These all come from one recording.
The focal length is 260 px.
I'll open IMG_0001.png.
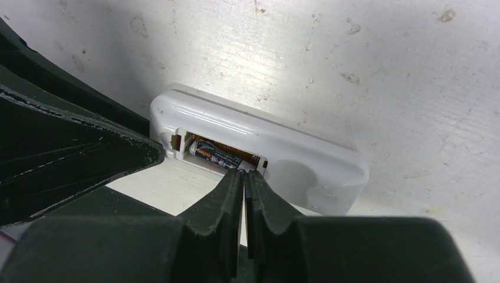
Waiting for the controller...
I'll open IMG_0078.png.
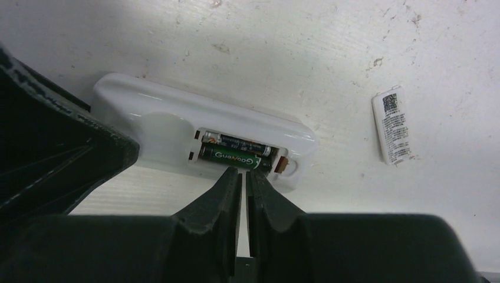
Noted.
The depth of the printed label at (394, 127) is 7.3 inches.
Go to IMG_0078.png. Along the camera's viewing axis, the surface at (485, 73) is 7.4 inches out.
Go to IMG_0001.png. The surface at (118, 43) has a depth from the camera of 6.2 inches.
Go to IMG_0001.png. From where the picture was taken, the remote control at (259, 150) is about 5.5 inches away.
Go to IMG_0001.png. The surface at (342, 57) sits 5.0 inches from the camera.
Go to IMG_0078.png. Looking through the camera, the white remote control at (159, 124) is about 5.3 inches away.
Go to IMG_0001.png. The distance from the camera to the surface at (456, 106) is 4.9 inches.
